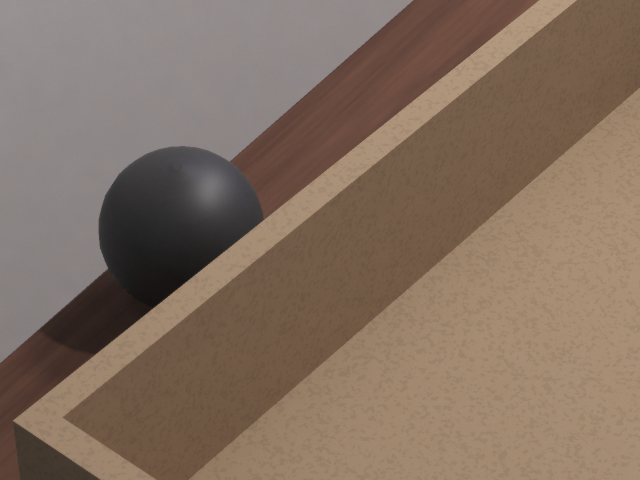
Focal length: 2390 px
Operator: Estimate how far from the lens point x=498, y=89 is. Answer in inches. Leave out the unit.
Robot: 32
Operator: Estimate the distance between the camera and the ball at x=173, y=219. Answer in inches. Leave out the unit.
Robot: 31
Operator: What's the distance from my viewpoint to point x=314, y=73? Answer in inches. Leave out the unit.
Robot: 61
Operator: Range to point x=48, y=376? Answer in inches. Leave out the unit.
Robot: 32
Operator: how far point x=451, y=20 from the ball at x=173, y=219
Answer in inches. Leave out the unit.
Robot: 8
Operator: What's the depth to point x=12, y=402? Answer in inches. Leave out the unit.
Robot: 31
Operator: How much distance lies between point x=48, y=376 and point x=314, y=73, point to point? Answer in inches. Leave out the unit.
Robot: 31
Operator: Along the viewing direction, how far away is point x=561, y=306? Answer in inches. Leave out the unit.
Robot: 32
